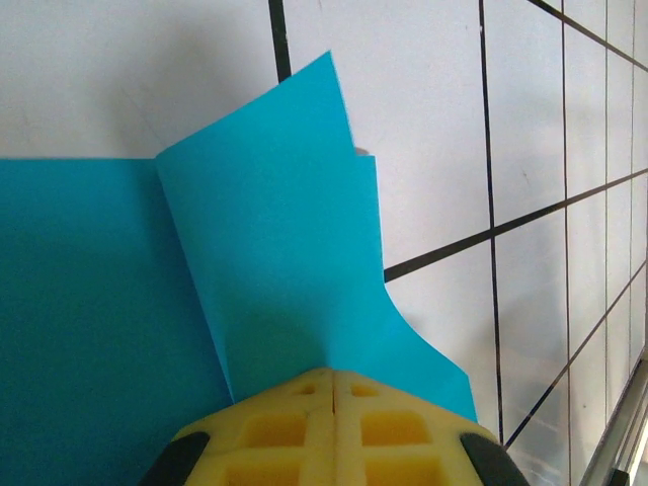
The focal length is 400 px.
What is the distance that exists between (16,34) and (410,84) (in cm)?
9.6

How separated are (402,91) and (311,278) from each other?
0.218 ft

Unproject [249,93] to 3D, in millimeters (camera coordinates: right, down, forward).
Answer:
(-15, -31, 81)

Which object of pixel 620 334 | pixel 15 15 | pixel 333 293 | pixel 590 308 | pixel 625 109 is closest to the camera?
pixel 15 15

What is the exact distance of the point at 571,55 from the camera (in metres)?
0.227

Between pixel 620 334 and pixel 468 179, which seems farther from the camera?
pixel 620 334

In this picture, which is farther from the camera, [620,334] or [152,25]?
[620,334]

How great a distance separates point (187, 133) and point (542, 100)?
191 mm

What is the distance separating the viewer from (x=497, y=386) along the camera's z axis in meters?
0.173

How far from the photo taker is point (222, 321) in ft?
0.244

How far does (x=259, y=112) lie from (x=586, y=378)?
308 mm

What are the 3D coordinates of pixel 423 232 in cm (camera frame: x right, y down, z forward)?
(3.2, -0.4, 12.8)

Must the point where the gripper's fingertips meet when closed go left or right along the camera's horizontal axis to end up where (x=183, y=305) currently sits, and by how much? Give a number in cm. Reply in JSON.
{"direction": "left", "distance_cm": 2.7}

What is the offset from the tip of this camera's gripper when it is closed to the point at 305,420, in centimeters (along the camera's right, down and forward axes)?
(-0.4, -0.4, -2.4)

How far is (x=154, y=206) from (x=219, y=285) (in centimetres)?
1.8

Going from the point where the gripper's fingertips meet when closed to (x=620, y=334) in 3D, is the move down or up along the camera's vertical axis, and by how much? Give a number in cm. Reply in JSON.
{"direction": "down", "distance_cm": 4.6}

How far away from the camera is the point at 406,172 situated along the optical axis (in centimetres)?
12.0

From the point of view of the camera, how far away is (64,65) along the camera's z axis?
0.059m

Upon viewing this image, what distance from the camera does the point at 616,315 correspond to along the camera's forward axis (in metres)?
0.339

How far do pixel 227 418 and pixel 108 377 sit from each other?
21 mm

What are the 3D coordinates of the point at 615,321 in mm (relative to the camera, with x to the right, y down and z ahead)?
(251, 65, 340)

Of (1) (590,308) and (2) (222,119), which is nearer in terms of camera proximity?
(2) (222,119)

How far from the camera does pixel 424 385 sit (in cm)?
11.1

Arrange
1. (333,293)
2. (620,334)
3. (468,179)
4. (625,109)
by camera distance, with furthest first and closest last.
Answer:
(620,334)
(625,109)
(468,179)
(333,293)

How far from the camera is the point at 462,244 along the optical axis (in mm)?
146

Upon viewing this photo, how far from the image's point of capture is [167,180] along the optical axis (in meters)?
0.067

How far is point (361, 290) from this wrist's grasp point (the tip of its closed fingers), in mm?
25
